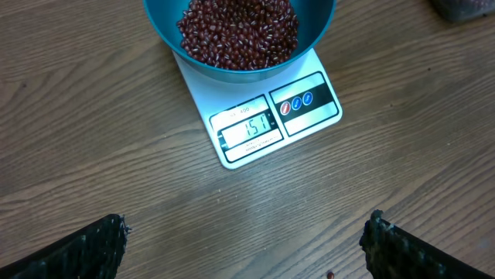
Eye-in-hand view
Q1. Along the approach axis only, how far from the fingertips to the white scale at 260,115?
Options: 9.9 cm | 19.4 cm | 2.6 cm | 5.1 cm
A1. 19.4 cm

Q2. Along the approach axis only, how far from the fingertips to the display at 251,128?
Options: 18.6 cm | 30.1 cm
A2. 18.6 cm

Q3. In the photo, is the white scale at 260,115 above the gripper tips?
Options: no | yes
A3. yes

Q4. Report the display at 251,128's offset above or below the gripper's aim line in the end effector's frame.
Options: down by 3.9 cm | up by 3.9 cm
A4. down by 3.9 cm

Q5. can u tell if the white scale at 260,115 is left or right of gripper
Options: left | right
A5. right

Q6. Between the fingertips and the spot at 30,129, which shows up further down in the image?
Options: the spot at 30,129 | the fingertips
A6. the fingertips

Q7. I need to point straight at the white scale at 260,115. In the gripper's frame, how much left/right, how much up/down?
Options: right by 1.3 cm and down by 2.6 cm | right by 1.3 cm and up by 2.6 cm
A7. right by 1.3 cm and down by 2.6 cm

